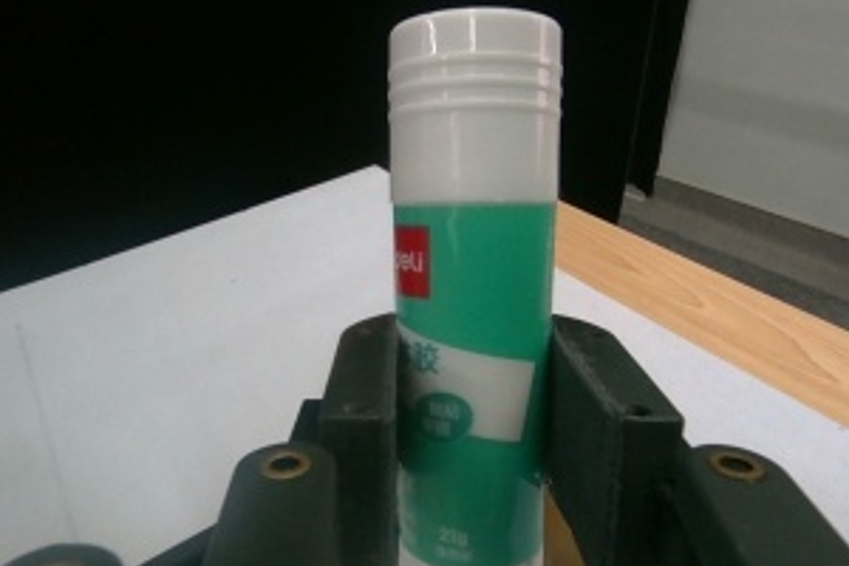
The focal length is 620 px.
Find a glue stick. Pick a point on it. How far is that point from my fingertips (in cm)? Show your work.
Where the fingertips would meet: at (466, 369), depth ≈ 11.2 cm
Glue stick: at (474, 58), depth ≈ 8.3 cm
Forward = object depth - fingertip depth = 8.3 - 11.2 = -2.9 cm
Right of the fingertips ≈ -0.1 cm
Down from the fingertips ≈ -4.4 cm
Straight-line distance = sqrt(forward^2 + right^2 + down^2) = sqrt((-2.9)^2 + (-0.1)^2 + (-4.4)^2) = 5.3 cm
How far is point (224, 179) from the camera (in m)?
0.69
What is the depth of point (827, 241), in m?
1.50
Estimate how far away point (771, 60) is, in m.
1.40
